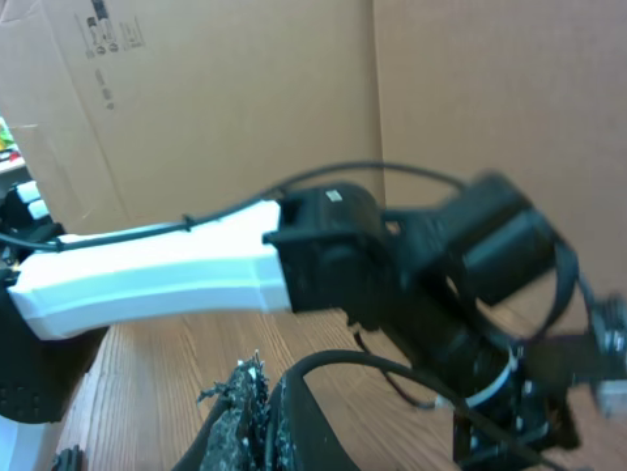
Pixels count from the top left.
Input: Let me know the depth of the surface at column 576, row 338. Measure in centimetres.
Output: 29.5 centimetres.
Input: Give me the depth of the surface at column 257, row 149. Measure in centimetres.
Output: 98.8 centimetres.
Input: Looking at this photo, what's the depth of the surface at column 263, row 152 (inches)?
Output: 39.1 inches.
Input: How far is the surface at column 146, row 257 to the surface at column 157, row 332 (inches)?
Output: 26.9 inches.
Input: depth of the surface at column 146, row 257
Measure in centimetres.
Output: 26.2 centimetres.
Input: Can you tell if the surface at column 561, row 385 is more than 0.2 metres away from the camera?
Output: Yes.
